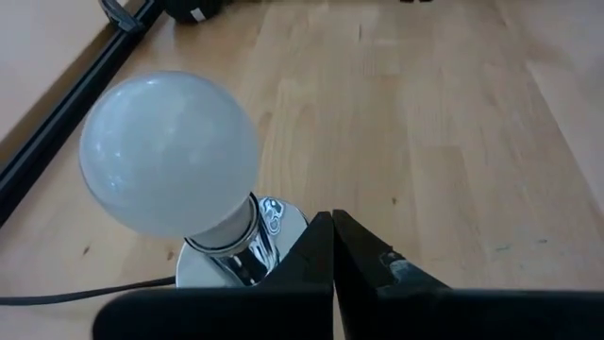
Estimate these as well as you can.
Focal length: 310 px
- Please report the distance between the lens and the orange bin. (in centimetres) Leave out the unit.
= not in this picture
- How far does the spot at pixel (254, 53) sit from the bulb at (170, 155)? (in centimetres) Leave out the unit.
= 31.2
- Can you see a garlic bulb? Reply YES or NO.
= NO
